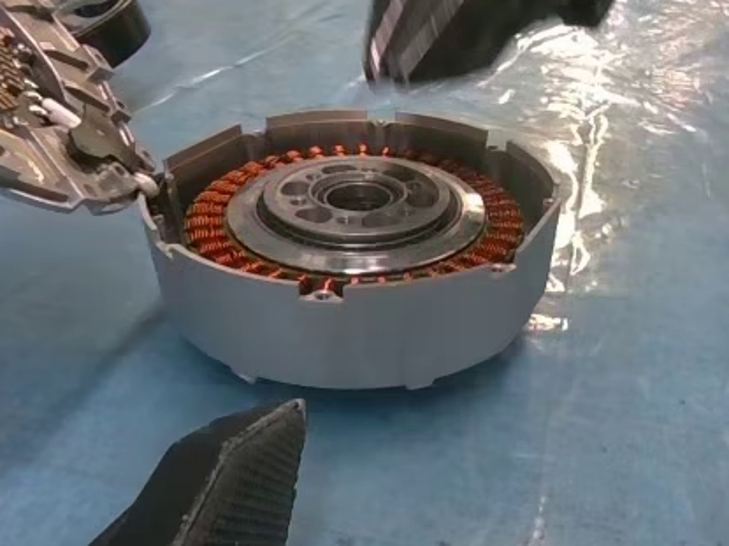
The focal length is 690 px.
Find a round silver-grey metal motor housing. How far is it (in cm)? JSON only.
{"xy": [399, 330], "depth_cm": 12.7}
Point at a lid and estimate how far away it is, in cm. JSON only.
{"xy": [9, 102], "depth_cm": 12.2}
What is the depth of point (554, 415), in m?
0.146
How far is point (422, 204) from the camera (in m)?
0.156
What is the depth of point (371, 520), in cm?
12.1
